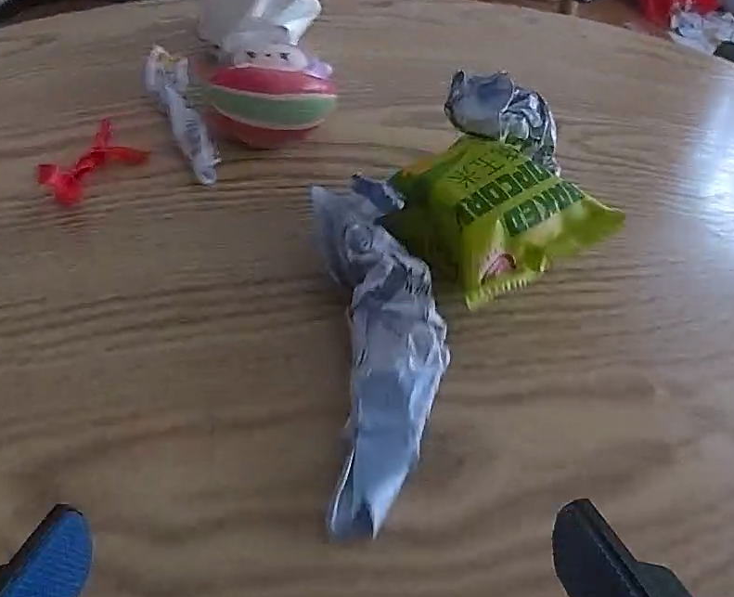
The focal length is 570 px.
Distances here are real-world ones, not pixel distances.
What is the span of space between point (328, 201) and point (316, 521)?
0.114m

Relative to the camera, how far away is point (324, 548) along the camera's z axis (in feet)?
0.528

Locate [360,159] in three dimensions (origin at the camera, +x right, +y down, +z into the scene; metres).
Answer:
(-0.003, -0.069, 0.277)

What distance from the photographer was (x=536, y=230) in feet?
0.669

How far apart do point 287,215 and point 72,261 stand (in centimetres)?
9.4

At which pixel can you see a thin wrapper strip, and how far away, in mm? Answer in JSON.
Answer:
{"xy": [185, 117], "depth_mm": 264}

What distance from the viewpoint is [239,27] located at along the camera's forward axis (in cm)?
28.8

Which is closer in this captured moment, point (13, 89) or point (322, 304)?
point (322, 304)

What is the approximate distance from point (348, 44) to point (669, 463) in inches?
12.22

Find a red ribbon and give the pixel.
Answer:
[71,178]

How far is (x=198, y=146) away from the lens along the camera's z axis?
0.249 m

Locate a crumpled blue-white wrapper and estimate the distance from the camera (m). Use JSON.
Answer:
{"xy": [389, 377], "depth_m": 0.176}

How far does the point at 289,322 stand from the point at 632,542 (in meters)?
0.150

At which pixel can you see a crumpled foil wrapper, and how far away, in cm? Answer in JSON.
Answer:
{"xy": [500, 108], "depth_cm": 22.4}

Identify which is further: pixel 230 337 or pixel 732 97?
pixel 732 97

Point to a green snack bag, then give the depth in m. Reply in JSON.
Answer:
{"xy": [500, 214], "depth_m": 0.201}

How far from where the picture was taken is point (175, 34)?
0.343m

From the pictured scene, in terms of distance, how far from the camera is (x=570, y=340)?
0.739 feet

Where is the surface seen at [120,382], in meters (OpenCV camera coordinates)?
(-0.086, 0.028, 0.184)

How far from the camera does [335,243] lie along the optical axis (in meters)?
0.210

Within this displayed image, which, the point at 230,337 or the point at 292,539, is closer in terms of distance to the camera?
the point at 292,539

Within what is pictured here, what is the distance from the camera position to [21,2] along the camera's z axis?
26.36 inches

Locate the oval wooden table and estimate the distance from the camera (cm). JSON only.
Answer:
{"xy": [36, 395], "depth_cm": 17.5}
